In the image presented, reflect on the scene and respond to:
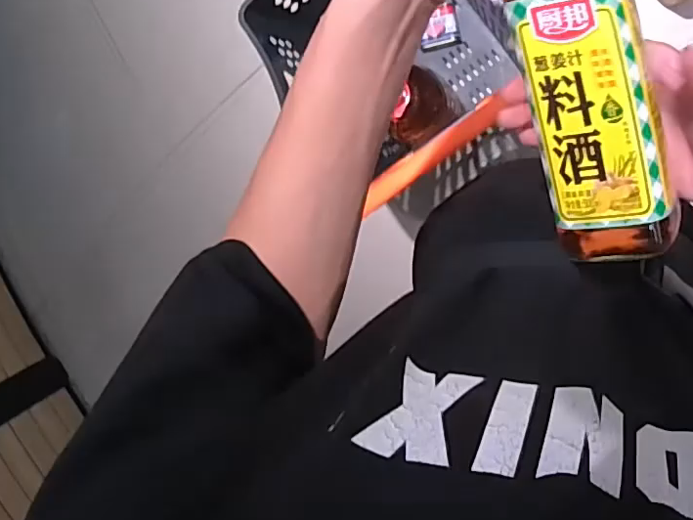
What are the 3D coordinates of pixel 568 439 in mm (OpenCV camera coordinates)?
(79, 65, 199)

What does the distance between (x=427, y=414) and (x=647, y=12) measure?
0.675 metres

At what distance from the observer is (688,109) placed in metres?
0.284

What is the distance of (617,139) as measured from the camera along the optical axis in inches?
10.21

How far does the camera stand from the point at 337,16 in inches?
11.43

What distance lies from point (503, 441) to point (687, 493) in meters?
0.077

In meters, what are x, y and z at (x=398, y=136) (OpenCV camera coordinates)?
(0.095, -0.239, 1.148)

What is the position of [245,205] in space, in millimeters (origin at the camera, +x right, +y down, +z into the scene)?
(-60, -32, 351)

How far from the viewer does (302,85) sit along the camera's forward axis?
1.032ft

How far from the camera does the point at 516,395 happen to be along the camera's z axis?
22.7 cm

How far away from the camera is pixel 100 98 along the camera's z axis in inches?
66.26

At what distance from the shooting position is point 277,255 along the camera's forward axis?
1.124 ft

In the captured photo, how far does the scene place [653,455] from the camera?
209mm

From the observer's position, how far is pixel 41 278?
5.863 ft
